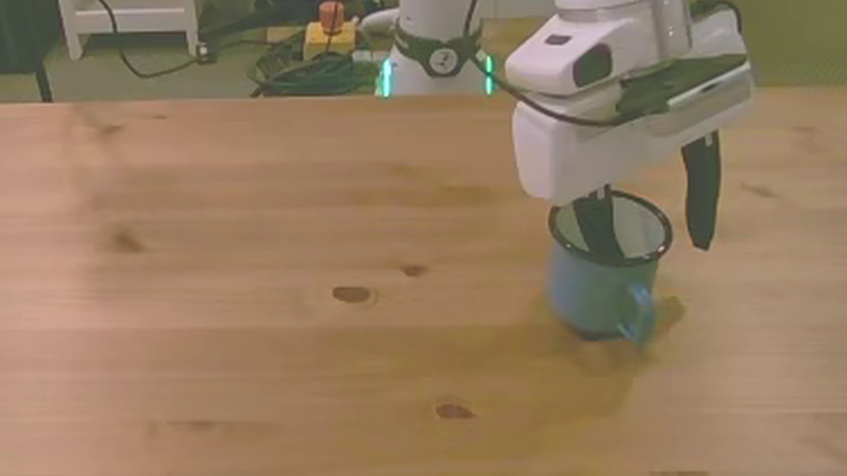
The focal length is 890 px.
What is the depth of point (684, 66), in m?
0.634
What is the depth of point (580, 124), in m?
0.611
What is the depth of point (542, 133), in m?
0.595
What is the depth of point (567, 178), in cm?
61.1
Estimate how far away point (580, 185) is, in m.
0.618
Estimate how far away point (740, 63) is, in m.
0.654
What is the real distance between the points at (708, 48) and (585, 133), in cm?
11.9
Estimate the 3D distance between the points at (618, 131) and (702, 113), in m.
0.076
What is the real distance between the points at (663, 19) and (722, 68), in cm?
10.0
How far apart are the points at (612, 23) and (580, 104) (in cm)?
5.7
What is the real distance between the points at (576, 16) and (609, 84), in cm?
5.1
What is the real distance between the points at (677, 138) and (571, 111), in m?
0.102
